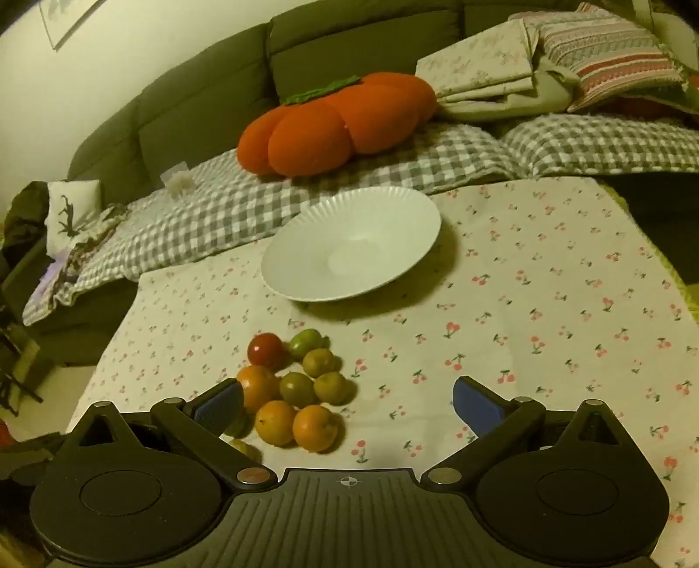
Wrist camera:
| point [302, 379] distance to camera | 26 centimetres |
| point [397, 424] depth (from camera) | 23 centimetres |
| point [345, 398] depth | 26 centimetres |
| nearer of point [336, 150] and point [157, 238] | Point [336, 150] |
| point [290, 447] depth value | 24 centimetres |
| point [330, 263] camera range | 39 centimetres |
